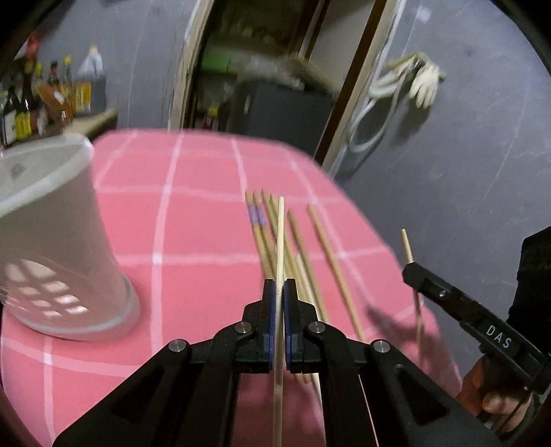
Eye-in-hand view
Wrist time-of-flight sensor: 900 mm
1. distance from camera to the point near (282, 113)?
By my estimate, the point near (282, 113) is 106.1cm from the camera.
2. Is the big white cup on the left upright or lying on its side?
Upright
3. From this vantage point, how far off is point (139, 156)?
The depth of point (139, 156) is 26.6cm.
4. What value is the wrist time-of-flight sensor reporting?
The wrist time-of-flight sensor is reporting 900 mm.
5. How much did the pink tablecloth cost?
Can't tell from the photo
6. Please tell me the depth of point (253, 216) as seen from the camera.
Relative to the camera, point (253, 216) sits at a depth of 25.3cm.
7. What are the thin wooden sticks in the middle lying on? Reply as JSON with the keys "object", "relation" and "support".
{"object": "thin wooden sticks", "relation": "on", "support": "pink table surface"}
